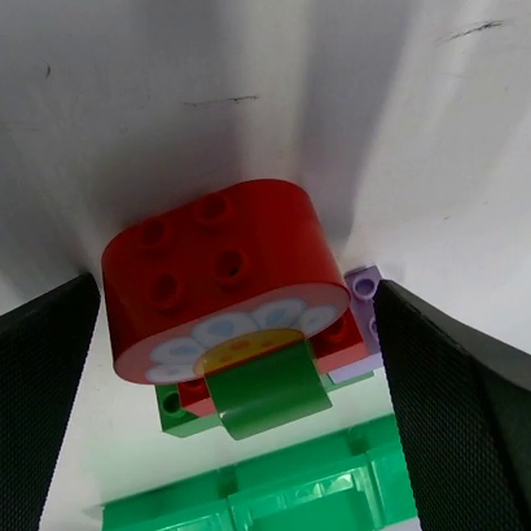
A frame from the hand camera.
Operator: What's the distance from the claw tips to the round red brick at <223, 272>? Round it.
Robot: 0.03m.
Operator: Find: distance between gripper tips and the bright green brick at <268, 492>. Round it.
Robot: 0.34m.
